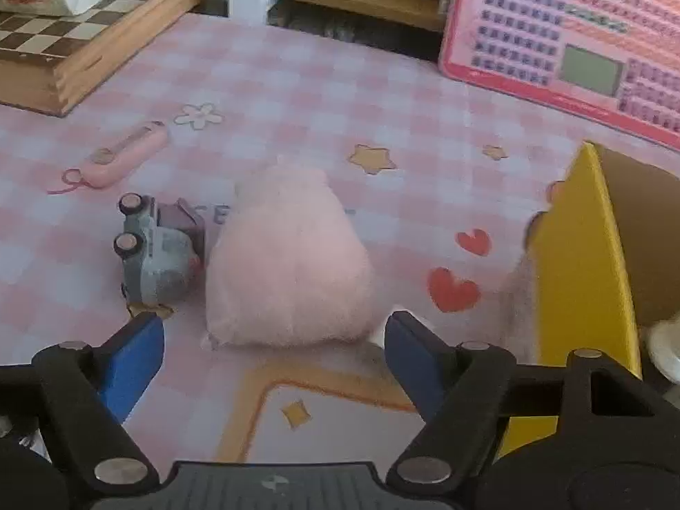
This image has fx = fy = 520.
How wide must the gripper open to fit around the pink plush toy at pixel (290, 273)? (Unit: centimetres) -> 7.2
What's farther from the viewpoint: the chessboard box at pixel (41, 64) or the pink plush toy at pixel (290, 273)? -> chessboard box
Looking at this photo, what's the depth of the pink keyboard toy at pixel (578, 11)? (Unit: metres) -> 0.423
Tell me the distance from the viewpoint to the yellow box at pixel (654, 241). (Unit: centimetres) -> 22.7
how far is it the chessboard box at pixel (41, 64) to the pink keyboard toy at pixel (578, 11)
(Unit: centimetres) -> 49.9
